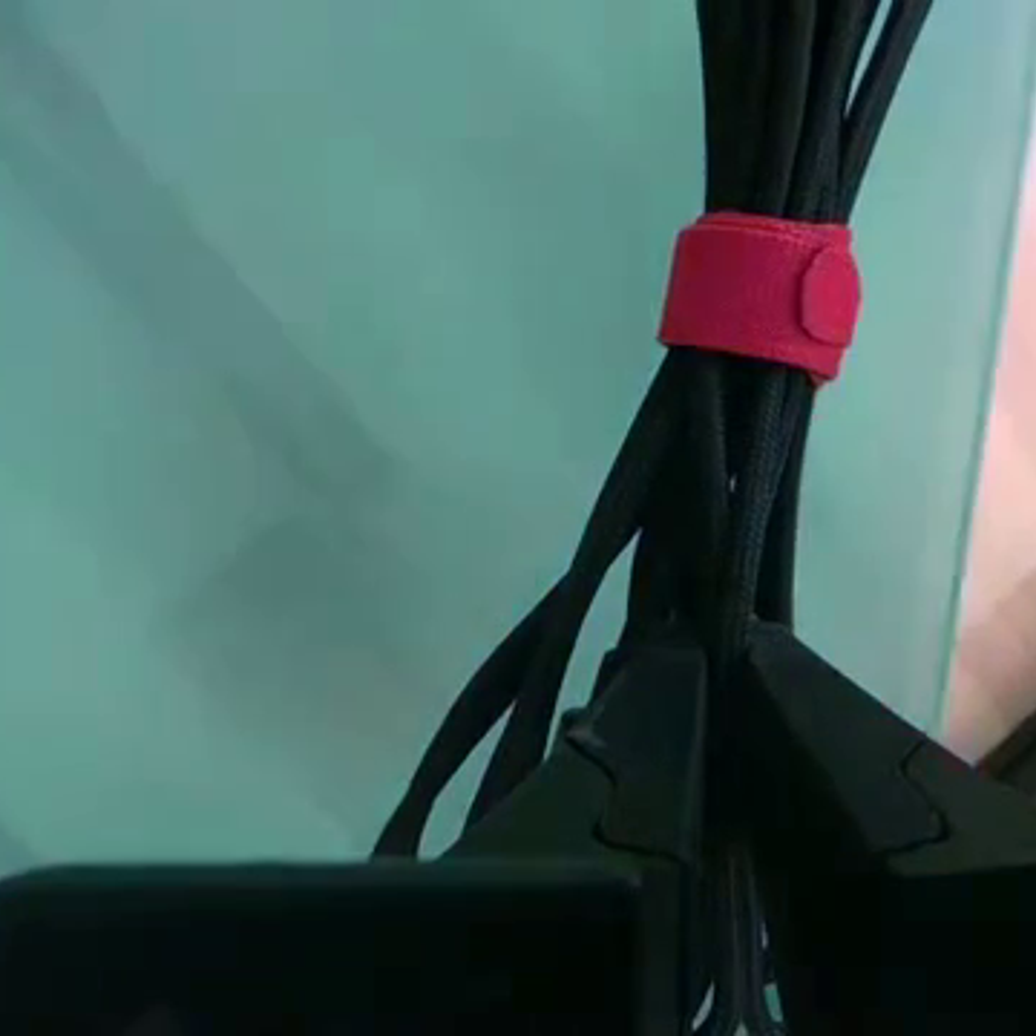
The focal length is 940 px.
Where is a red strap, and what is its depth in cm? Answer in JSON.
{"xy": [761, 300], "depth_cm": 9.9}
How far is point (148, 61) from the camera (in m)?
0.167
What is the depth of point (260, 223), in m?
0.175
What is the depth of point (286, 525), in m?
0.184
